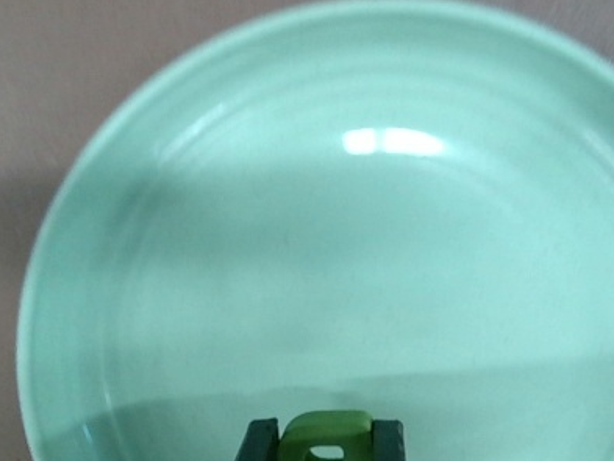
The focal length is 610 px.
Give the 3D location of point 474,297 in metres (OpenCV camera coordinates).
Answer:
(0.049, 0.020, 0.175)

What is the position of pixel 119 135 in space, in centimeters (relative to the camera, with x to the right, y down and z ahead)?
(-4.7, -2.4, 15.7)

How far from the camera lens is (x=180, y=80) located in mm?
154

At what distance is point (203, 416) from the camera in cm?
18.7

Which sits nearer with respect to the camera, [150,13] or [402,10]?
[402,10]

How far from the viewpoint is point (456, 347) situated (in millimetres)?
178

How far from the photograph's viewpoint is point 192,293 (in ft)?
0.597

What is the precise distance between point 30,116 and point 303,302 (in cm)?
9.6

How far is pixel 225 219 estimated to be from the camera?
17.8 centimetres

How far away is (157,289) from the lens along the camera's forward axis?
7.16 inches

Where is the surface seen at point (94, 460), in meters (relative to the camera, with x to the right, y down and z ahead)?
(-0.061, 0.067, 0.181)

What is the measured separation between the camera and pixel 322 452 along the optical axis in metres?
0.155

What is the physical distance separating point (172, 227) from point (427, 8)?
92mm

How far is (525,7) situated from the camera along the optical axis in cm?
16.4

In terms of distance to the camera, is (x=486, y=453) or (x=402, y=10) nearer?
(x=402, y=10)

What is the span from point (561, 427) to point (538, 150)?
0.085 metres

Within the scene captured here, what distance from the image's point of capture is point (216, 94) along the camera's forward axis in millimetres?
163

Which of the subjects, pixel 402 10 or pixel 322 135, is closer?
pixel 402 10

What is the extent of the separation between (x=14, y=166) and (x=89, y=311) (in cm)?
4.9

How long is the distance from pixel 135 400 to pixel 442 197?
0.109 meters

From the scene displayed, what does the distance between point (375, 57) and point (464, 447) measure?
0.391 feet
